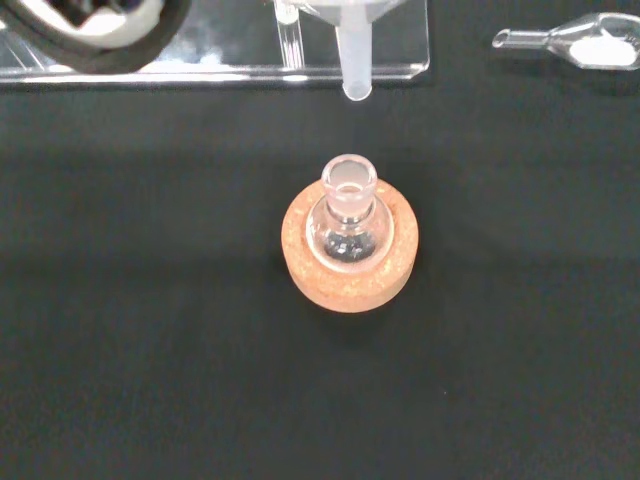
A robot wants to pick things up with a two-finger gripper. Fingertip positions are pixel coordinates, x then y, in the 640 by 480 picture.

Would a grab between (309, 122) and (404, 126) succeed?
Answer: No

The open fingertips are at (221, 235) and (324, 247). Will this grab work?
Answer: No

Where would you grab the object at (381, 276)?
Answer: [[302, 182], [400, 188]]

